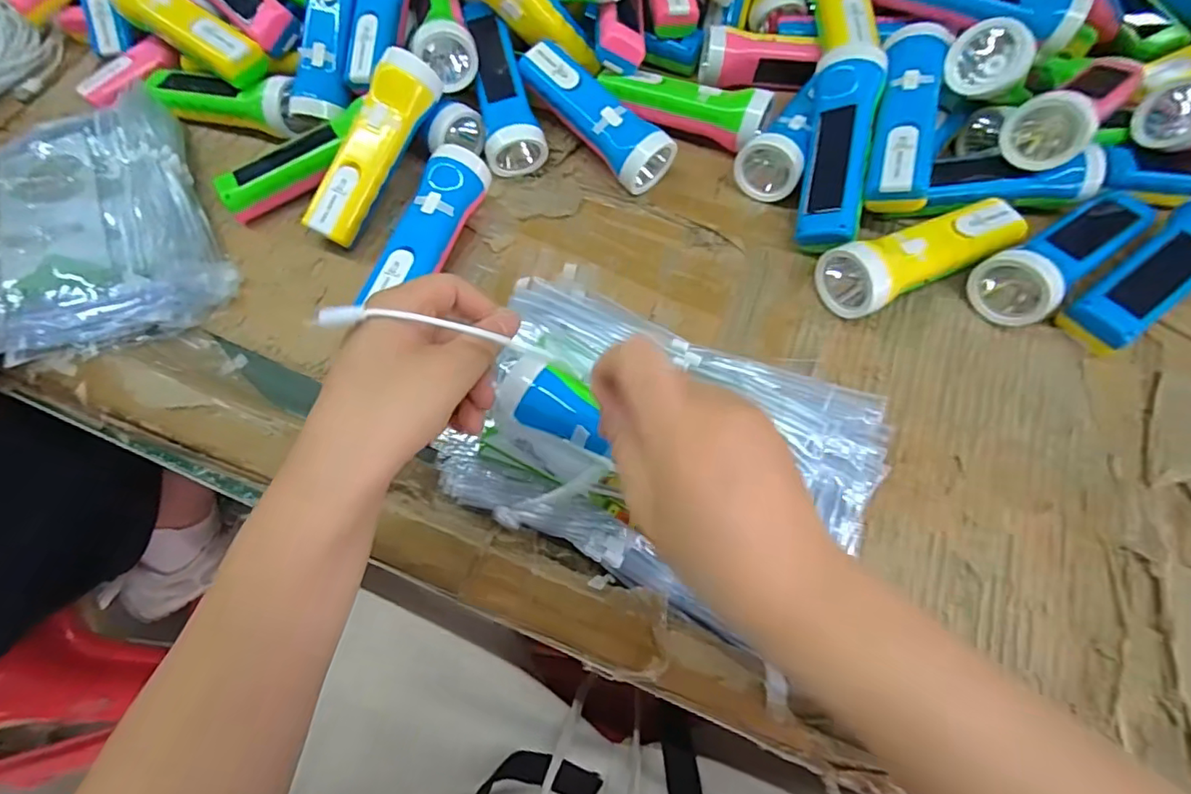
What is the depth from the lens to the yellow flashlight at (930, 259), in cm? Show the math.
Edge pixels: (817, 293), (1028, 223)
Real size parallel to the image plane ≈ 16.8 cm
Size in the image = √((1028 − 817)² + (293 − 223)²) = 222 px
Focal length ≈ 550 px
Depth = focal length × real size / size in the image = 550 × 16.8 / 222 = 41.6 cm
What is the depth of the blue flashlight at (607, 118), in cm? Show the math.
Edge pixels: (535, 44), (662, 178)
Real size parallel to the image plane ≈ 16.4 cm
Size in the image = √((662 − 535)² + (178 − 44)²) = 185 px
Depth = focal length × real size / size in the image = 550 × 16.4 / 185 = 48.8 cm
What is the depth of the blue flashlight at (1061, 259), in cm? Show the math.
Edge pixels: (975, 313), (1153, 209)
Real size parallel to the image plane ≈ 15.6 cm
Size in the image = √((1153 − 975)² + (313 − 209)²) = 206 px
Depth = focal length × real size / size in the image = 550 × 15.6 / 206 = 41.7 cm
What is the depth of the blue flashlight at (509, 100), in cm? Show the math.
Edge pixels: (488, 7), (512, 178)
Real size parallel to the image plane ≈ 15.6 cm
Size in the image = √((512 − 488)² + (178 − 7)²) = 173 px
Depth = focal length × real size / size in the image = 550 × 15.6 / 173 = 49.6 cm
